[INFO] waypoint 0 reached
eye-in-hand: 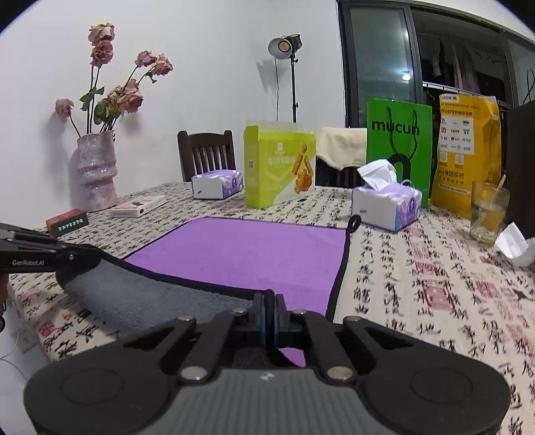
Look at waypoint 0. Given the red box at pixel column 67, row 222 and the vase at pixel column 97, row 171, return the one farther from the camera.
the vase
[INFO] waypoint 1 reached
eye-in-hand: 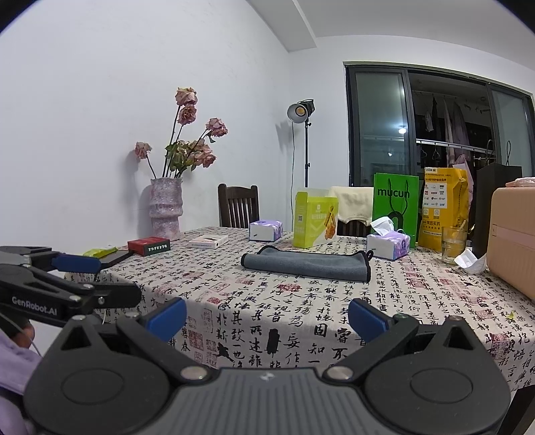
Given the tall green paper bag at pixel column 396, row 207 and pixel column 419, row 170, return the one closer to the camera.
the tall green paper bag at pixel column 396, row 207
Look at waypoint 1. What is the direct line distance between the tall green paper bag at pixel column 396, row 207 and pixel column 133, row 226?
99.3 cm
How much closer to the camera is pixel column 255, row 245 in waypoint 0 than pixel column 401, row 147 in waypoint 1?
174.4 cm
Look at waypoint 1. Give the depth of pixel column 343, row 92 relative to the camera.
208.5 cm
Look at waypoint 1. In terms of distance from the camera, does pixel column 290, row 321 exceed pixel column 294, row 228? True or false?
false
